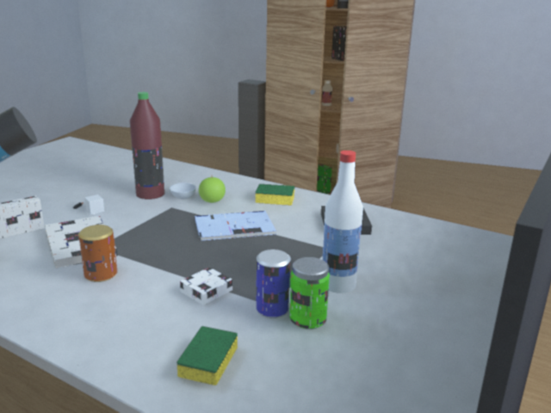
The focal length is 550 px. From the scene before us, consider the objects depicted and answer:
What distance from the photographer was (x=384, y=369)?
0.967 metres

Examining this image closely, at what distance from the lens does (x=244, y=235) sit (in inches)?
56.10

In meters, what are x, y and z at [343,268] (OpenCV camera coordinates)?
(0.143, 0.130, 1.166)

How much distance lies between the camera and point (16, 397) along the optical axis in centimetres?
170.1

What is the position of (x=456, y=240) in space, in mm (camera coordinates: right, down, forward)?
(461, 87, 1435)

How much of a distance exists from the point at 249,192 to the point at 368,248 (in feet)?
1.564

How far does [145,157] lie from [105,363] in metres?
0.765

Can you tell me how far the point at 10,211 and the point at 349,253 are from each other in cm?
86.1

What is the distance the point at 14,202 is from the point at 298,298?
816 mm

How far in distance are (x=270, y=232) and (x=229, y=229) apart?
108 millimetres

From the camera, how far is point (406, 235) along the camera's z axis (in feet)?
4.779

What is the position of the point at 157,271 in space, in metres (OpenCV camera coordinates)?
(-0.268, 0.148, 1.255)

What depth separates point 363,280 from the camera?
1242mm

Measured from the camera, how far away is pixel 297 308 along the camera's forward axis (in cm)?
105.2

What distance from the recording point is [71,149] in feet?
6.854

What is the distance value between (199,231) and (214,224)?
2.23 inches

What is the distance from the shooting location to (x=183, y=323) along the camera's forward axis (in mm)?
1071

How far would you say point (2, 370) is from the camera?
181.2 centimetres
